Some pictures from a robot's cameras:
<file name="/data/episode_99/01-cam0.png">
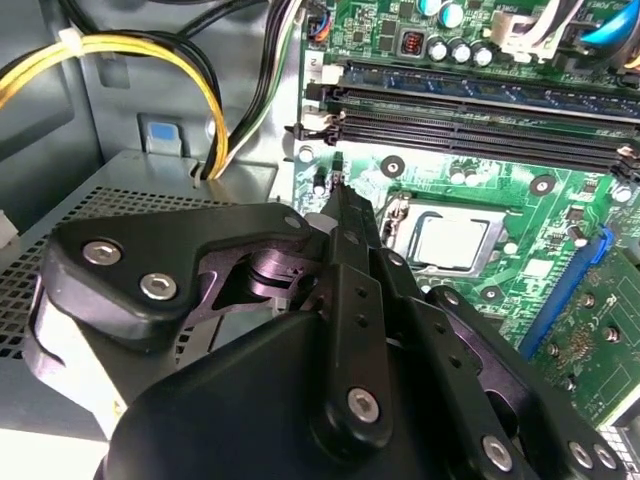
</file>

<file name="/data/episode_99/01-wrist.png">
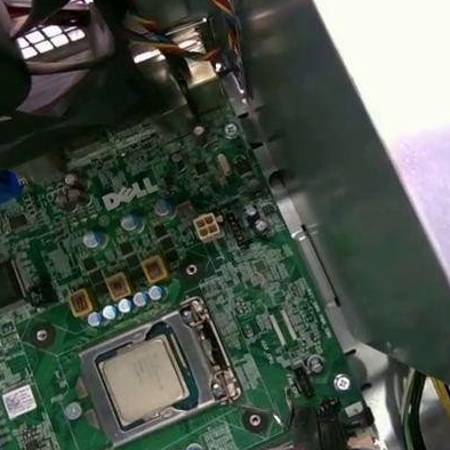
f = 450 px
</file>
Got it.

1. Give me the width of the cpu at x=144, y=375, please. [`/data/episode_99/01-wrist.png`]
3.3 centimeters
